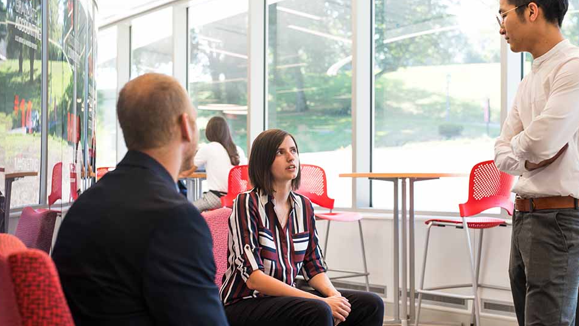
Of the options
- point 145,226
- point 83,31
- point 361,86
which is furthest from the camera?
point 361,86

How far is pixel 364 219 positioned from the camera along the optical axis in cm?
558

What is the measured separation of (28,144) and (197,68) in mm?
6048

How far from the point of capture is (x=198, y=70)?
27.1 feet

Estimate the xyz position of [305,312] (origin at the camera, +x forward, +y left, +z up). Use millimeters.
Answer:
(2309, -58, -526)

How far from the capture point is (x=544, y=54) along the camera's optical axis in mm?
2170

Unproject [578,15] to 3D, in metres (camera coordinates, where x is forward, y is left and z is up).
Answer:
(4.82, -2.14, 1.09)

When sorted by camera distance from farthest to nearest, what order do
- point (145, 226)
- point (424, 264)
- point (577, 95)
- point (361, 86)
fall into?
point (361, 86) → point (424, 264) → point (577, 95) → point (145, 226)

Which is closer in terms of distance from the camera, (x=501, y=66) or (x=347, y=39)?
(x=501, y=66)

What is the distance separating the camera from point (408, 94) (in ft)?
19.7

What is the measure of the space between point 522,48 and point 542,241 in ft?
2.16

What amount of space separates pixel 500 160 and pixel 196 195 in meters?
5.08

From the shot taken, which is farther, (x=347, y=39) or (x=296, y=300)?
(x=347, y=39)

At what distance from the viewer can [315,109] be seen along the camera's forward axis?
6.83 metres

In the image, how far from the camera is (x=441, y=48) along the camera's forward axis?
574cm

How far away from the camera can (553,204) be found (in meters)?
2.07

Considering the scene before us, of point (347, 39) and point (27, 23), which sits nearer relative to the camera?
point (27, 23)

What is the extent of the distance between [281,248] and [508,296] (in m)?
2.65

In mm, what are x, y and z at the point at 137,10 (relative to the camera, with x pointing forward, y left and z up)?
(8995, 2082, 2091)

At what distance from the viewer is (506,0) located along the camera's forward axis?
2.23 meters

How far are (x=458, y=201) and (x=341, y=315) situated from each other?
11.0ft

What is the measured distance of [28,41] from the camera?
7.54ft

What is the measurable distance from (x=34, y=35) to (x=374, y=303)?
1.59 metres
